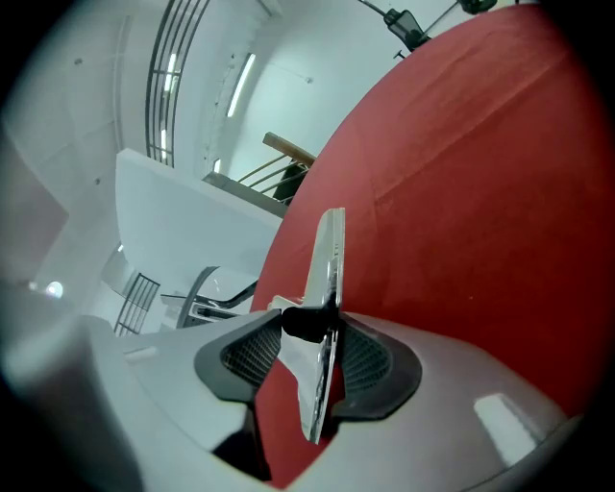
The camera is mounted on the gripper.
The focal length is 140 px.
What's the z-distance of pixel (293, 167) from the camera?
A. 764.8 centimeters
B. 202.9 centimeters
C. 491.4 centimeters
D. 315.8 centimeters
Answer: B. 202.9 centimeters
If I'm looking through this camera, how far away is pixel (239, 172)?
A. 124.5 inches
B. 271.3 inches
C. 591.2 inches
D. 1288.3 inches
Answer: A. 124.5 inches
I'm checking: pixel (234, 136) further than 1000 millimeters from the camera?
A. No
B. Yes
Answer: B. Yes
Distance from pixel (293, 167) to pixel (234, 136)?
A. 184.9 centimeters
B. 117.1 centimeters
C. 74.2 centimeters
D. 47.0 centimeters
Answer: A. 184.9 centimeters
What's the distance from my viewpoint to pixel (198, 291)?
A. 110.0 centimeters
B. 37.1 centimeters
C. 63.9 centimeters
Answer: C. 63.9 centimeters
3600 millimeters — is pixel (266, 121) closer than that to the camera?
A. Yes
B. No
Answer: A. Yes
